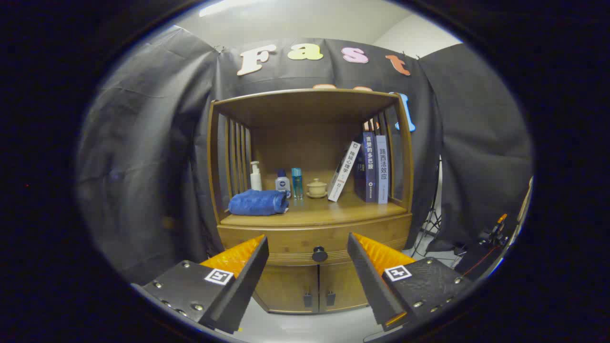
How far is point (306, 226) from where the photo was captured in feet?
1.22

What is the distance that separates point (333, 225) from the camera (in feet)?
1.22

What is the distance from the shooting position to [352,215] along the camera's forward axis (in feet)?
1.34

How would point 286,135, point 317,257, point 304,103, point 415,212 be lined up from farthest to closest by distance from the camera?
1. point 415,212
2. point 286,135
3. point 304,103
4. point 317,257

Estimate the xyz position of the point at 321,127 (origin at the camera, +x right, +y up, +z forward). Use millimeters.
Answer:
(63, 274, 701)

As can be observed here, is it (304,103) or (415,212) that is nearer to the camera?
(304,103)

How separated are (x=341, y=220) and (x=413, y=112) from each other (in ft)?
3.02

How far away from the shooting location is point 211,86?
2.255ft

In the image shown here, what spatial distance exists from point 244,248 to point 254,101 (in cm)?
42.8

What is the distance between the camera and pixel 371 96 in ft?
1.21

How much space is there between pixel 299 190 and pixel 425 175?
804 mm

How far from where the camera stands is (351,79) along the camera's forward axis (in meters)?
0.70

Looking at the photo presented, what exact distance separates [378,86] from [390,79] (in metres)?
0.15

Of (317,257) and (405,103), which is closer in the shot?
(317,257)

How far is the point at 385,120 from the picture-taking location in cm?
46.4

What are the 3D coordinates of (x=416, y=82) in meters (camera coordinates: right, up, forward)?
(0.786, 0.796, 0.702)

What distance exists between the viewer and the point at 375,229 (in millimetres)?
368

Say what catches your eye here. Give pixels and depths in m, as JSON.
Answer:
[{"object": "folded blue towel", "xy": [258, 202], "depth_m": 0.421}, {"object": "cabinet", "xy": [310, 200], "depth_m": 0.611}, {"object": "drawer", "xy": [314, 238], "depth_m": 0.360}]
